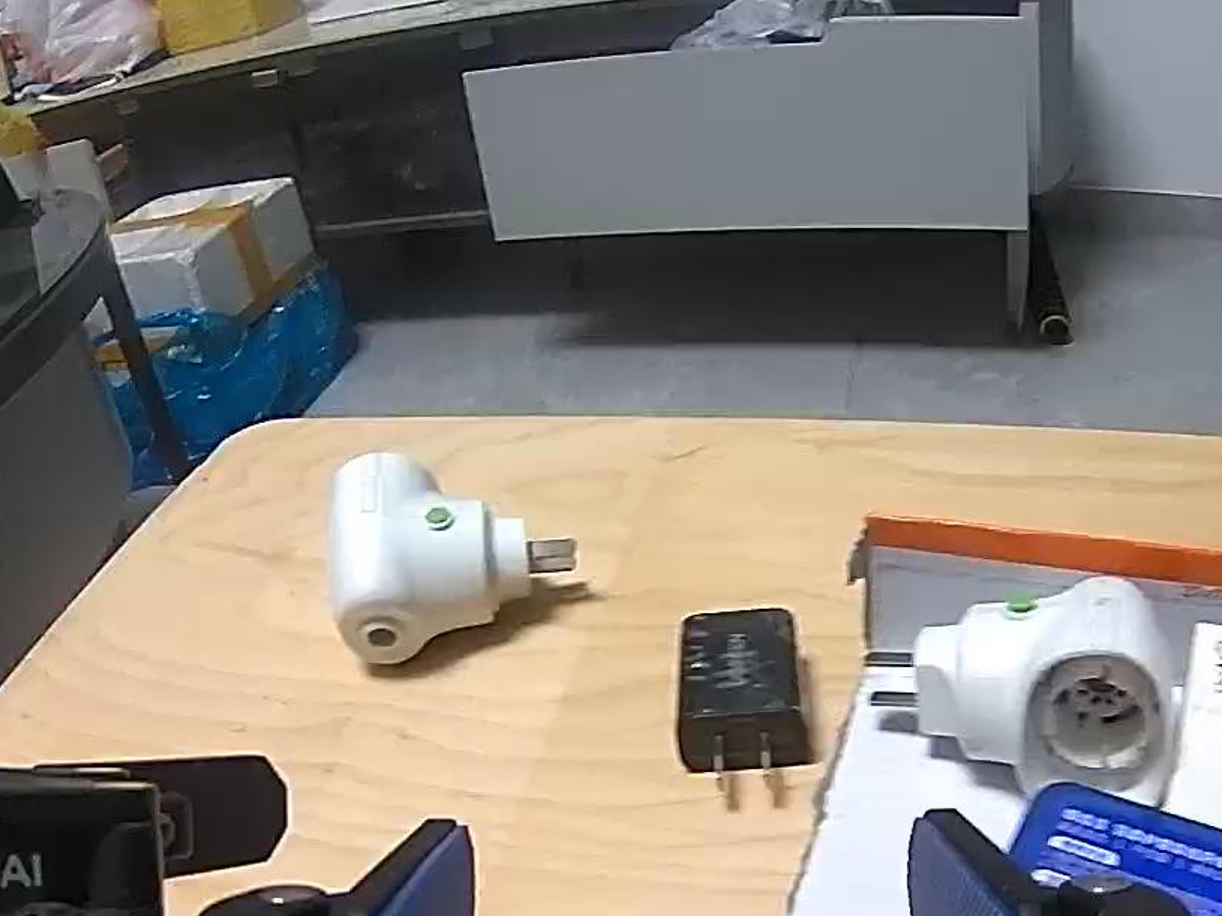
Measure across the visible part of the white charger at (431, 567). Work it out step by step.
True span ≈ 5.7 cm
Endpoints: (382, 664), (466, 499)
Span in pixels = √((466 - 382)² + (664 - 499)²) = 185 px
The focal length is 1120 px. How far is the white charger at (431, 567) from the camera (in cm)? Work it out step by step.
Distance = focal length × true span / span in pixels = 1120 × 5.7 / 185 = 34.5 cm
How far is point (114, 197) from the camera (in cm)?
129.7
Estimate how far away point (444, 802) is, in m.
0.296
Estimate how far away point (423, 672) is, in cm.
33.9
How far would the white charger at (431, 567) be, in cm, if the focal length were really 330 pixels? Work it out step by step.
Distance = focal length × true span / span in pixels = 330 × 5.7 / 185 = 10.2 cm
